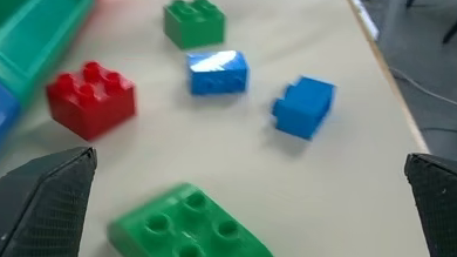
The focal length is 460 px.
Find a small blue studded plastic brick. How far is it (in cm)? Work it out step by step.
Position in the image: (301, 112)
Edges: (278, 98), (326, 114)
Apparent span = sqrt((326 - 278)^2 + (114 - 98)^2) = 51 px
Real span ≈ 2.5 cm
Depth = focal length * real span / apparent span = 460 * 2.5 / 51 = 22.5 cm
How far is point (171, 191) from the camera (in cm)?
16.7
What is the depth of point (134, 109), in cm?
22.9
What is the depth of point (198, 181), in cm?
19.5
